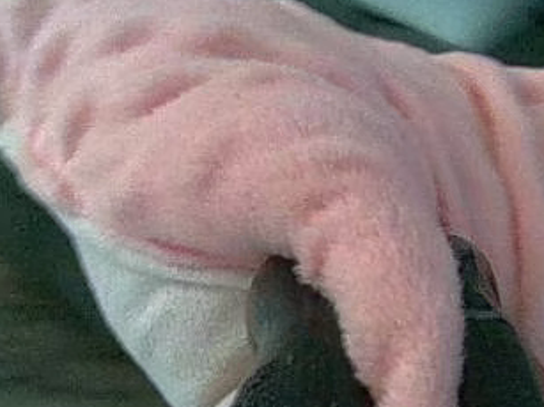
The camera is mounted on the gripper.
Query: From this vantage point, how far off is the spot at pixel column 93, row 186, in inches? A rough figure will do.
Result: 5 inches.
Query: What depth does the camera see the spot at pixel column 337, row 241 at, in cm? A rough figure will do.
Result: 7 centimeters.
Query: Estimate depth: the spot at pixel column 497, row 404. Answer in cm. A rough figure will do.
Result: 6 centimeters.
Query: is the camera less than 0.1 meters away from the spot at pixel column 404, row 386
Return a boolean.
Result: True
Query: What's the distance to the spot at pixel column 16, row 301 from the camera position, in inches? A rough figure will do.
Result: 40 inches.
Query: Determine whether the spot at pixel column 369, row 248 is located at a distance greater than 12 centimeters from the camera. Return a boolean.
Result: False
